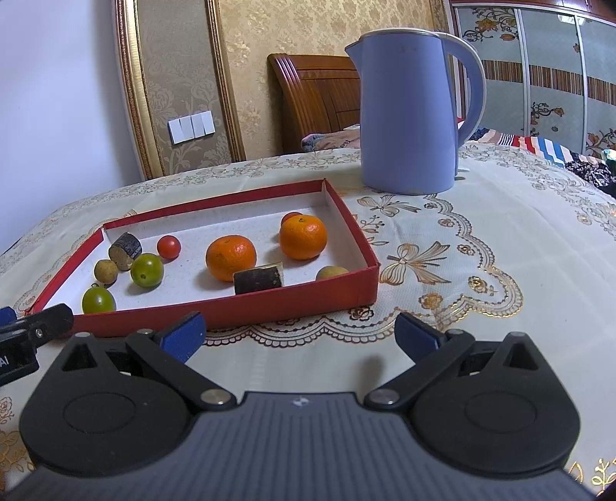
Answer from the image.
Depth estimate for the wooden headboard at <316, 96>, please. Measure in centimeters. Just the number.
122.1
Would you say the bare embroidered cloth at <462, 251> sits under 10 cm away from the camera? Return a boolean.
false
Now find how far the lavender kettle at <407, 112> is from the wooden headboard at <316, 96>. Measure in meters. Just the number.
1.032
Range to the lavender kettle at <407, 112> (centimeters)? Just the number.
33.0
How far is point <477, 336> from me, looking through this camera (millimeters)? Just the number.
156
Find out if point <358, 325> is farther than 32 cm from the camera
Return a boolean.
false
